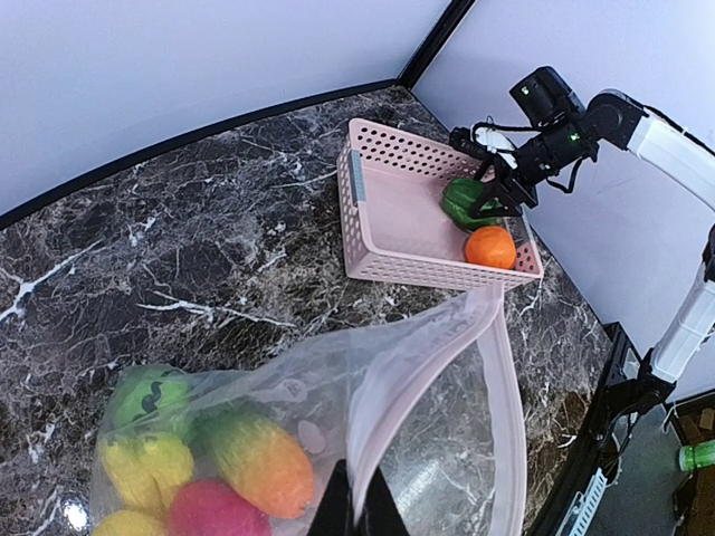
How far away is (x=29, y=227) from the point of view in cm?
32.5

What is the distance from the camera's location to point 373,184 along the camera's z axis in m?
0.556

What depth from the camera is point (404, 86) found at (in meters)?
0.786

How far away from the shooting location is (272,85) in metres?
0.531

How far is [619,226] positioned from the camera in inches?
24.47

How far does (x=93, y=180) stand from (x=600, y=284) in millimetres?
919

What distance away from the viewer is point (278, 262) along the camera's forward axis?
1.446 ft

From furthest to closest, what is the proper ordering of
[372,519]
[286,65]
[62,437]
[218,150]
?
1. [286,65]
2. [218,150]
3. [62,437]
4. [372,519]

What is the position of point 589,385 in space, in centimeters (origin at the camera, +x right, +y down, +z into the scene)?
(43.4, 20.8, 57.4)

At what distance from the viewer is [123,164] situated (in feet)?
1.347

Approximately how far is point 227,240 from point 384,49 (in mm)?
485

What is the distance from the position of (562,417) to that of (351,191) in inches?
18.73

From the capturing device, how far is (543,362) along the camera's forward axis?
1.799 feet

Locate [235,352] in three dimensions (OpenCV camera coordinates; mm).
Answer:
(-115, 84, 374)

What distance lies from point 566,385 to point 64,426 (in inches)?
27.23

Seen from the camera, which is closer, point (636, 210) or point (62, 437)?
point (62, 437)

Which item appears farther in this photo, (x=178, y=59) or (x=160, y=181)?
(x=160, y=181)
